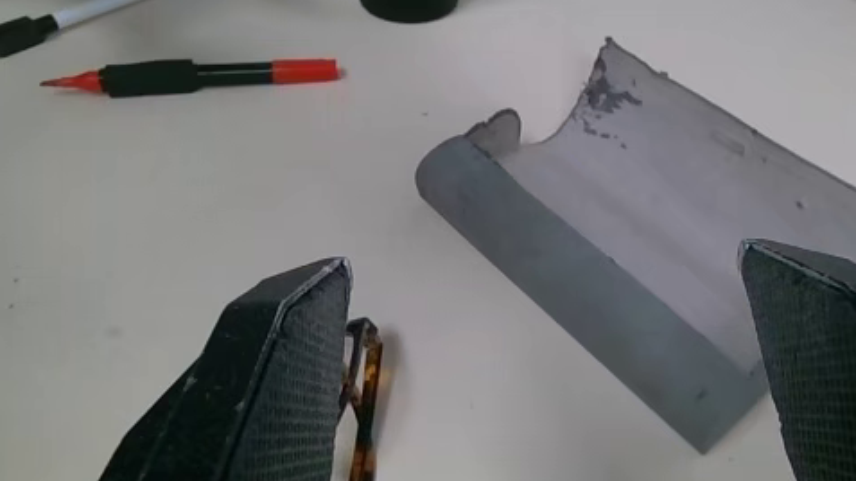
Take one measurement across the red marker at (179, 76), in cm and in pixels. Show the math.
Physical size ≈ 13.9 cm
Edges: (47, 86), (335, 65)
Size in the image = √((335 - 47)² + (86 - 65)²) = 289 px
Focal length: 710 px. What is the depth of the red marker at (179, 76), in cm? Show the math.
Depth = focal length × physical size / size in the image = 710 × 13.9 / 289 = 34.1 cm
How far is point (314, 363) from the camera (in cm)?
8.4
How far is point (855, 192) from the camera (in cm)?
25.0
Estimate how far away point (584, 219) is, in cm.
29.4
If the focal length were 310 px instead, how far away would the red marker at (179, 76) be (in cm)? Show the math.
Depth = focal length × physical size / size in the image = 310 × 13.9 / 289 = 14.9 cm
